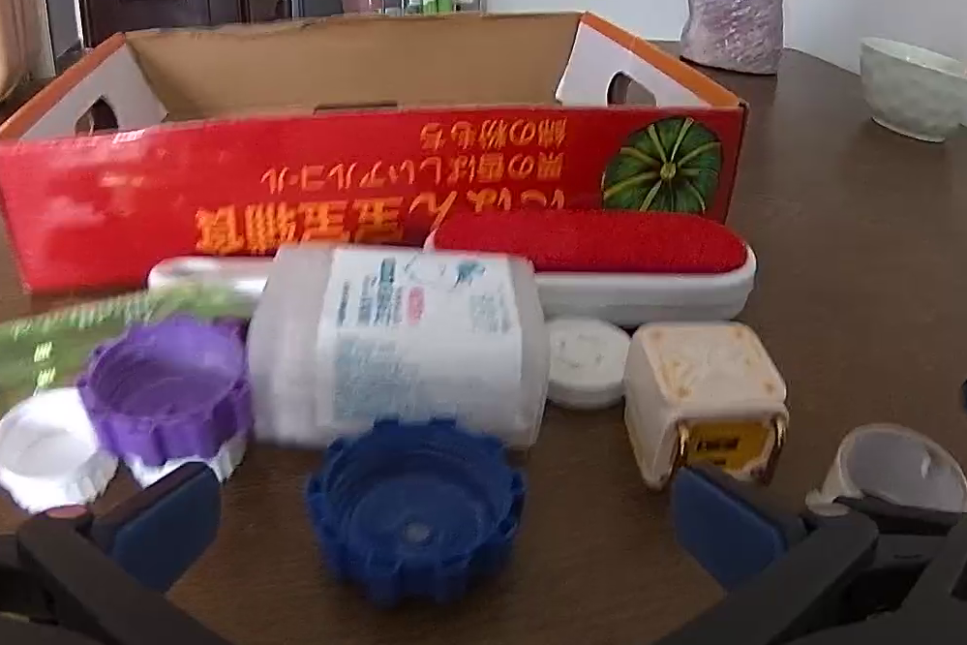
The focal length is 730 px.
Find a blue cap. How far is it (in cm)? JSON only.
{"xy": [418, 507], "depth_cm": 17.6}
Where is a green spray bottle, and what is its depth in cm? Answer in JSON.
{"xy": [65, 353], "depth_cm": 21.4}
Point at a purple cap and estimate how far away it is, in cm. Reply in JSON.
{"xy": [166, 386], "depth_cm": 19.9}
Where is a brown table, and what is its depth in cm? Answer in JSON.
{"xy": [888, 246], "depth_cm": 33.8}
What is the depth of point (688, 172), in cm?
30.4
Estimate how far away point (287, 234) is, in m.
0.288
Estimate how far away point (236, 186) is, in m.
0.272
